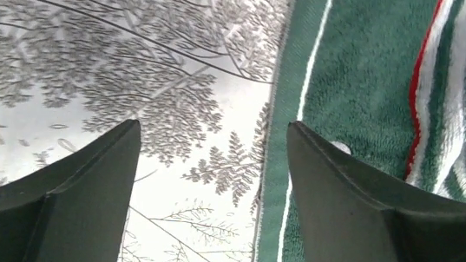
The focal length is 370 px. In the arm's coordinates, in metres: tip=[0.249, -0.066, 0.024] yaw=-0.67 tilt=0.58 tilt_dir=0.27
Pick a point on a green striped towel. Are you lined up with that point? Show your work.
Green striped towel: at (430, 75)
Going straight down, the gripper lands at: (196, 106)
Gap right in the image ≈ 0.124 m
Gap up in the image ≈ 0.001 m
Image right, in the arm's axes = (cos(yaw), sin(yaw)) = (cos(-0.67), sin(-0.67)) = (0.784, -0.621)
Image up, in the arm's axes = (-sin(yaw), cos(yaw)) = (0.621, 0.784)
Move = gap right × image right + gap up × image up = 0.124 × (0.784, -0.621) + 0.001 × (0.621, 0.784) = (0.098, -0.076) m
Target = tip + move = (0.249, -0.066) + (0.098, -0.076) = (0.347, -0.142) m
Length of the move = √(0.098² + (-0.076)²) = 0.124 m
Lined up (within 0.02 m)? 0.124 ≥ 0.02, so no
